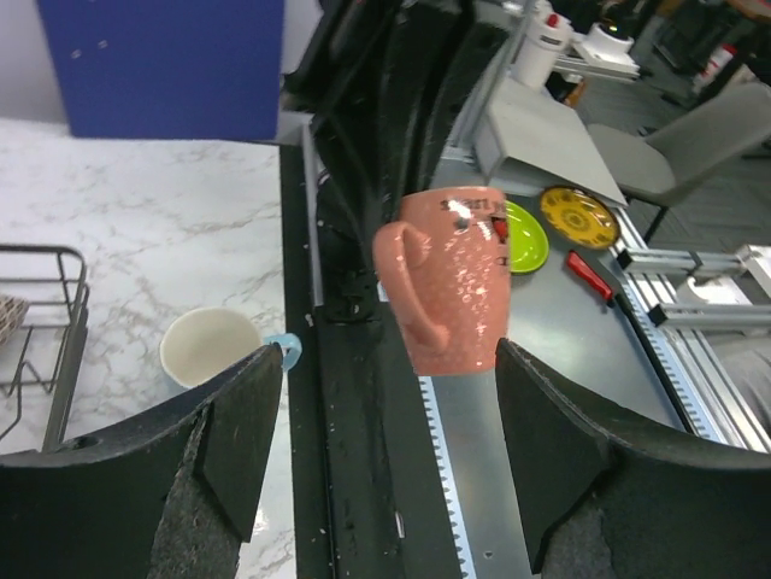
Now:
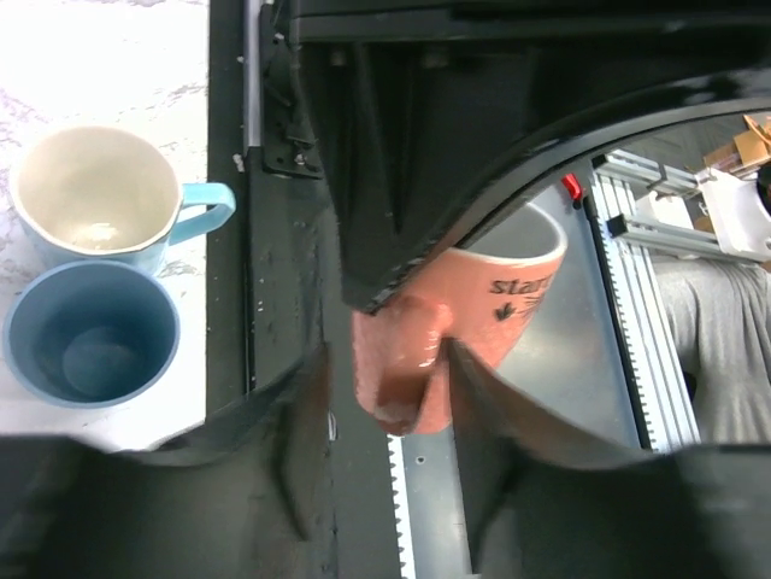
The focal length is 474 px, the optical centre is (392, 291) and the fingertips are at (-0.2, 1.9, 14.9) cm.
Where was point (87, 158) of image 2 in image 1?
[203, 331]
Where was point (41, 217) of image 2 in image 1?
[176, 373]
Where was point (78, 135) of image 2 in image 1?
[197, 317]
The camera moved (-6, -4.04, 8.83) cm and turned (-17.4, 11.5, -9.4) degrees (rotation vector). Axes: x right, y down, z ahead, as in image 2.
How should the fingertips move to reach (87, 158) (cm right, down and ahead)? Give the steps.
Same point in image 1: (203, 331)
Lens distortion: small, but the shift is too small to rely on once the turn is undone
Depth ~ 28.2 cm
Right of the camera ~ -18.4 cm
Down from the camera ~ -8.0 cm
From the fingertips = (right, down, depth) - fingertips = (-18.4, -8.0, 28.2) - (-0.2, 1.9, 14.9) = (-18.2, -9.9, 13.3) cm
Is that point where the fingertips would close? no
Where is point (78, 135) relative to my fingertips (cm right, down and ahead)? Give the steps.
Same point in image 1: (197, 317)
Lens distortion: small, but the shift is too small to rely on once the turn is undone
Depth ~ 26.5 cm
Right of the camera ~ -17.8 cm
Down from the camera ~ -8.8 cm
From the fingertips = (right, down, depth) - fingertips = (-17.8, -8.8, 26.5) - (-0.2, 1.9, 14.9) = (-17.6, -10.7, 11.6) cm
Is that point where the fingertips would close? no
